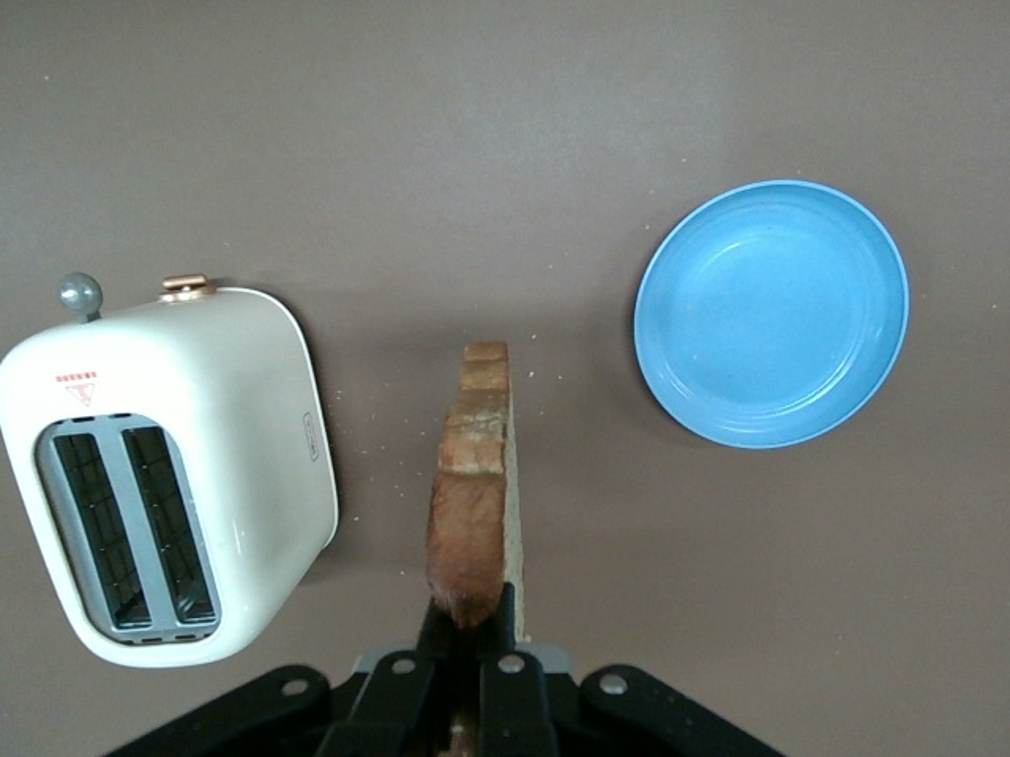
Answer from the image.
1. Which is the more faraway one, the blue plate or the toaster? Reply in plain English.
Of the blue plate and the toaster, the camera is farther from the blue plate.
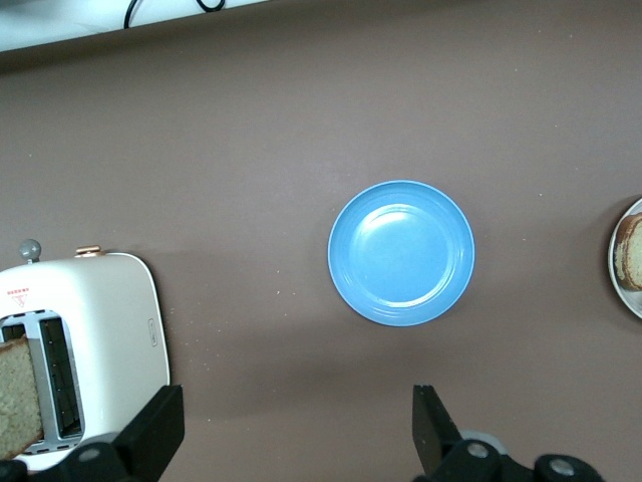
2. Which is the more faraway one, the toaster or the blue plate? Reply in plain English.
Of the toaster and the blue plate, the camera is farther from the blue plate.
